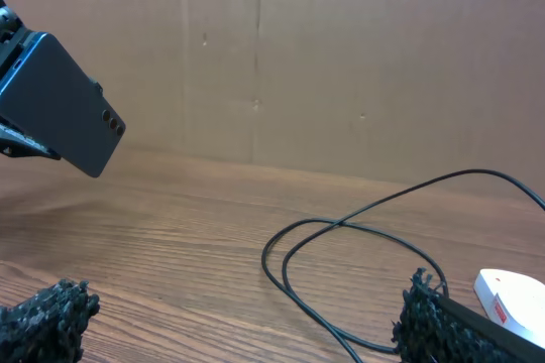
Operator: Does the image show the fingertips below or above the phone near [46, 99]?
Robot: below
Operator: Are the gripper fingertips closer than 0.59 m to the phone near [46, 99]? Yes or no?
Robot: yes
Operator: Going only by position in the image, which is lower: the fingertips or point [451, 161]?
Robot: the fingertips
